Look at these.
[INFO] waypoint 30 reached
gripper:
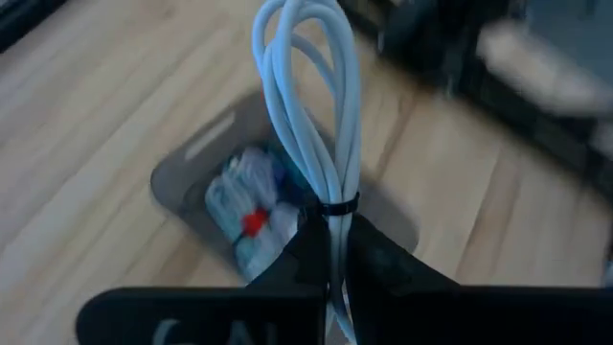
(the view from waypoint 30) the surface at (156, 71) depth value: 13.0 inches
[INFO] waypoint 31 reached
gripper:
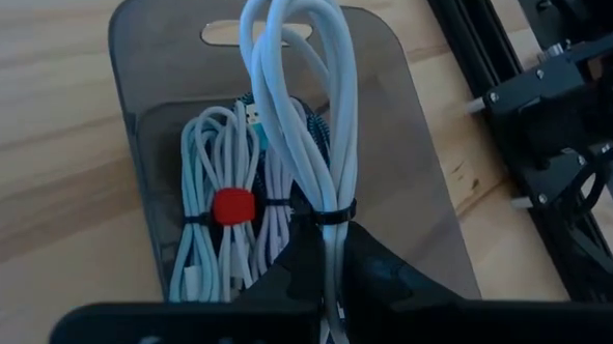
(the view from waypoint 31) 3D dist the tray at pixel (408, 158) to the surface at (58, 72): 9.8 inches
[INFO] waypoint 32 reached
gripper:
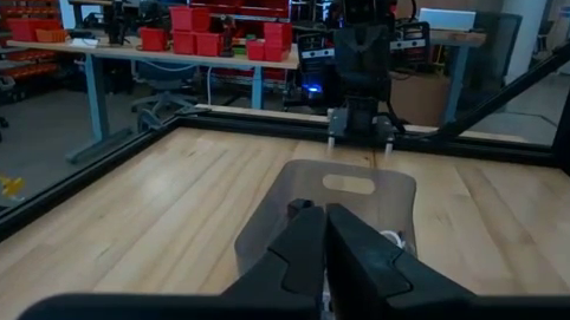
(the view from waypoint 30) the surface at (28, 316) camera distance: 9.9 inches
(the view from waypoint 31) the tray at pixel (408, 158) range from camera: 11.3 inches
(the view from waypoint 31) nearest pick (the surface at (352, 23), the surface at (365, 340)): the surface at (365, 340)
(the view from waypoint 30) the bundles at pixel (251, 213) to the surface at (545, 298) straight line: 10.3 inches
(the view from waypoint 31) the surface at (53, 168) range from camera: 6.5 inches
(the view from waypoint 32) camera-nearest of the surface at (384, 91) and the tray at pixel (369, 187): the tray at pixel (369, 187)
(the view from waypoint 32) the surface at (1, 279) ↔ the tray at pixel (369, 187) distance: 17.6 inches
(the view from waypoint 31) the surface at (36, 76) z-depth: 6.7 inches
